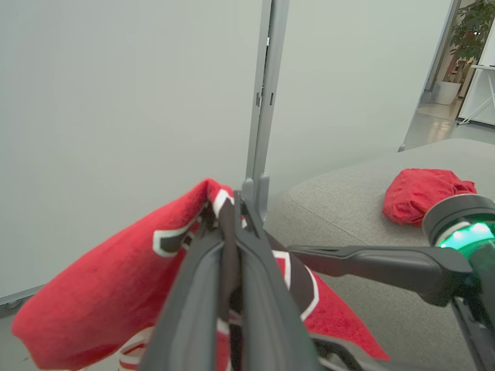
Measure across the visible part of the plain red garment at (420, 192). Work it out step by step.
Real span ≈ 13.1 cm
Endpoints: (385, 214), (453, 173)
Apparent span = √((453 - 385)² + (214 - 173)²) = 79 px
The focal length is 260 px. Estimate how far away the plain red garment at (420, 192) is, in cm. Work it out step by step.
Depth = focal length × real span / apparent span = 260 × 13.1 / 79 = 43.1 cm
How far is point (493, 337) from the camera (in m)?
0.113
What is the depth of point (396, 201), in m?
0.438
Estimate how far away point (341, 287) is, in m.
0.469
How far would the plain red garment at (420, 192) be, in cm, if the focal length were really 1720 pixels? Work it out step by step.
Depth = focal length × real span / apparent span = 1720 × 13.1 / 79 = 285.2 cm
